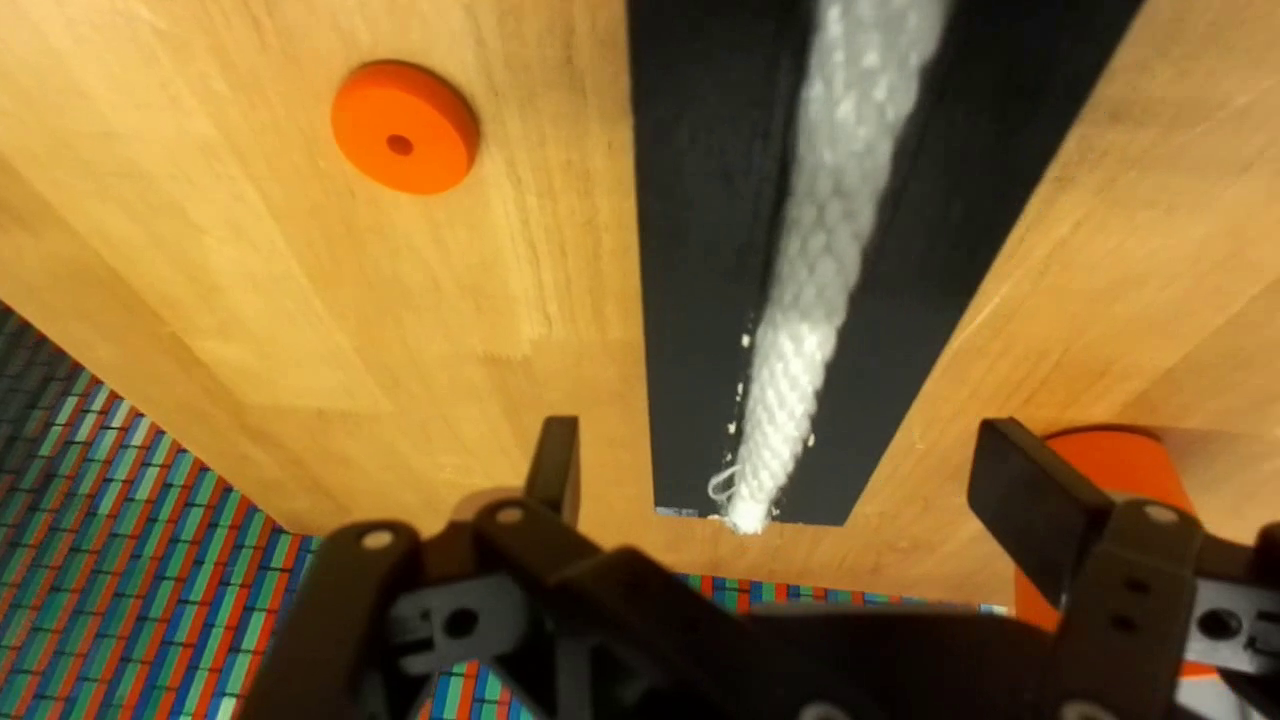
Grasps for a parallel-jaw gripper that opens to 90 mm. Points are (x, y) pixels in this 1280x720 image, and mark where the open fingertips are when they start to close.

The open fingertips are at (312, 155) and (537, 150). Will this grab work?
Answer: Yes

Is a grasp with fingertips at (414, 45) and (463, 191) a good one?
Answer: Yes

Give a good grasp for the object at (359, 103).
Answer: [[294, 68], [511, 174]]

